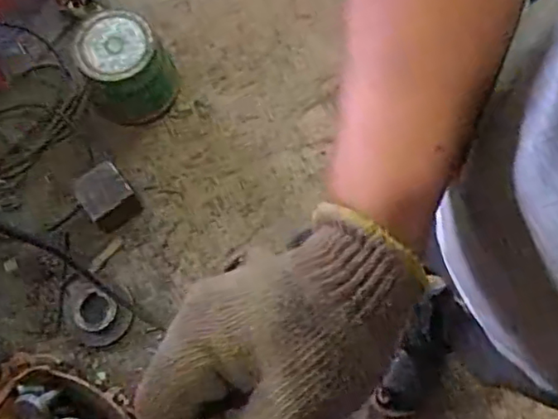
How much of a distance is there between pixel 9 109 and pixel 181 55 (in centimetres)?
40.5

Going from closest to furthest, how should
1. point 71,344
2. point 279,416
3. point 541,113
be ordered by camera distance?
point 279,416, point 541,113, point 71,344

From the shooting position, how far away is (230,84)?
4.553ft

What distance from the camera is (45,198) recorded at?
1.270 meters

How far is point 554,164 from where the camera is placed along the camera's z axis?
0.257 meters

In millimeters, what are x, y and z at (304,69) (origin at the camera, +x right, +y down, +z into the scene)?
(59, -328, 1396)

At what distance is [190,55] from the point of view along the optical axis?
138.5 centimetres

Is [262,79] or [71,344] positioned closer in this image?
[71,344]

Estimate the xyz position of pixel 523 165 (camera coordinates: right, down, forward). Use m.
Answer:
(0.111, -0.020, 0.268)

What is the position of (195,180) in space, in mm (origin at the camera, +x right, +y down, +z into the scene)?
(-181, -62, 1294)

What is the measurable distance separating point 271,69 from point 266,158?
23.4 centimetres

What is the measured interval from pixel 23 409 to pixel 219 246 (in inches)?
19.14

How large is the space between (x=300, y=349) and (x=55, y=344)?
41.71 inches

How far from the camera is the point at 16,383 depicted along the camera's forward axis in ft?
3.273

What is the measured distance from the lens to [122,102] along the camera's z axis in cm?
131.9

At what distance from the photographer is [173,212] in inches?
50.16

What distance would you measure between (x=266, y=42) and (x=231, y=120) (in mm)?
223

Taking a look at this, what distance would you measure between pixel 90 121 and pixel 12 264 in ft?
1.149

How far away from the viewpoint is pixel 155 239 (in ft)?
4.109

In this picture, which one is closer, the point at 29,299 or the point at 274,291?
the point at 274,291

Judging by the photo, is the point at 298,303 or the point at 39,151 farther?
the point at 39,151

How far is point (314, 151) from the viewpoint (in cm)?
132.3

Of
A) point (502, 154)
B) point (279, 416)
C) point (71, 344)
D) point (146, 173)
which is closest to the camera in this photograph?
point (279, 416)
